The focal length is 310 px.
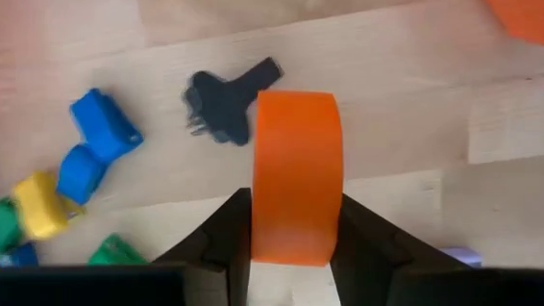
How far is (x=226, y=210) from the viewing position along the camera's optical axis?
8.5 cm

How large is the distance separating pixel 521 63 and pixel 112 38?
219 millimetres

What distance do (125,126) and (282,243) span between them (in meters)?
0.13

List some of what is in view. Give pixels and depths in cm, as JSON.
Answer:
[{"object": "orange tape roll", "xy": [294, 174], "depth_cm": 8.1}]

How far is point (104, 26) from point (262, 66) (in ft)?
0.30

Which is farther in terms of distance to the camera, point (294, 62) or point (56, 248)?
point (56, 248)

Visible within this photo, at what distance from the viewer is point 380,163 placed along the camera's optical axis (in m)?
0.18

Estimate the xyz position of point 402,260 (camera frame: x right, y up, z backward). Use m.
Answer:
(0.025, -0.021, -0.061)

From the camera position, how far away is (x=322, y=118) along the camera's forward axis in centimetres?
8.7

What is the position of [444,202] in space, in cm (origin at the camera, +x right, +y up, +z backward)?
(10.4, -3.0, -19.1)

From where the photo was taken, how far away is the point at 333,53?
0.17m

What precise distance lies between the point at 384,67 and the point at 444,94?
0.04 m

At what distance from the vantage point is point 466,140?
0.591ft

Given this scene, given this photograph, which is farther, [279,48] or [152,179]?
[152,179]

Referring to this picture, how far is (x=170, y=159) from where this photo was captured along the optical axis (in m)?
0.18

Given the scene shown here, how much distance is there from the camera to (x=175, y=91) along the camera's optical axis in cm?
17.4

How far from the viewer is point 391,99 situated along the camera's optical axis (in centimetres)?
17.4

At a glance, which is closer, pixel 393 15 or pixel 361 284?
pixel 361 284
